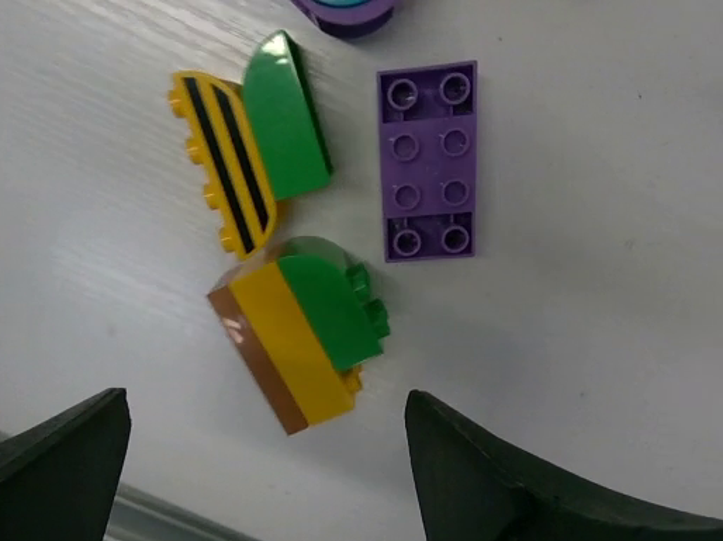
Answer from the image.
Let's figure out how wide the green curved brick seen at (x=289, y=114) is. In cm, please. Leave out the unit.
2.0
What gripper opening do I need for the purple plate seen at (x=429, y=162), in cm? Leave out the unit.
3.1
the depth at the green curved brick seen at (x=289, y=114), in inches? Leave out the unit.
6.8
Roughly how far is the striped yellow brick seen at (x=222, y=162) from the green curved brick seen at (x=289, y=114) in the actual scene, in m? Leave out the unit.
0.026
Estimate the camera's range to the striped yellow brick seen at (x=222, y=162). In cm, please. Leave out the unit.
18.1
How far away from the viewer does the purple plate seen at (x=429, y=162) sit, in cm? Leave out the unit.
18.4
